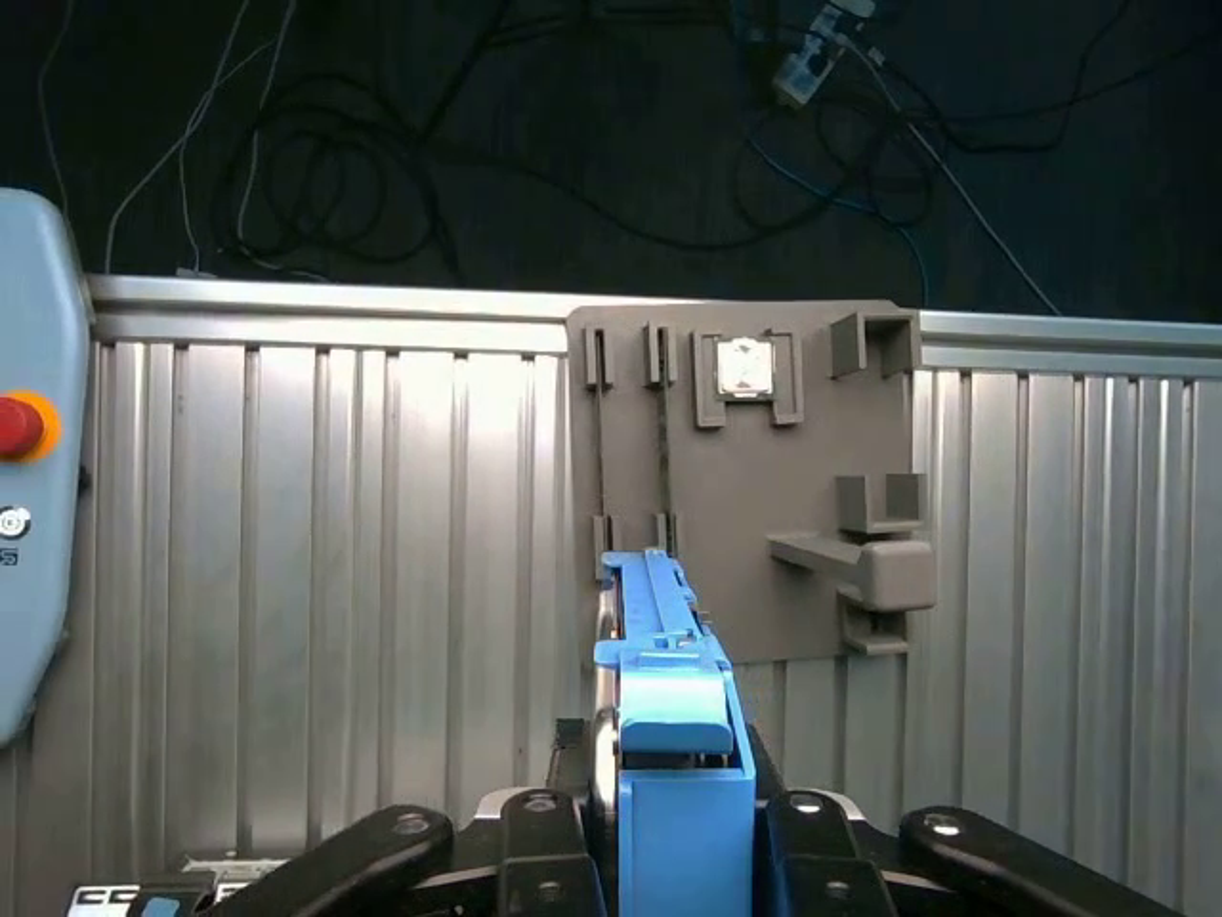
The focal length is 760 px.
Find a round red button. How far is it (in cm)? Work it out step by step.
Pixel: (23, 425)
Edge pixels: (21, 402), (21, 457)
Span in the image = 457 - 402 = 55 px
Physical span ≈ 2.9 cm
Depth = focal length · physical span / span in the image = 760 · 2.9 / 55 = 40.1 cm
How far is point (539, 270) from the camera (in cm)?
123.8
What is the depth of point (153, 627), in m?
0.428
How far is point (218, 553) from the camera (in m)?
0.431
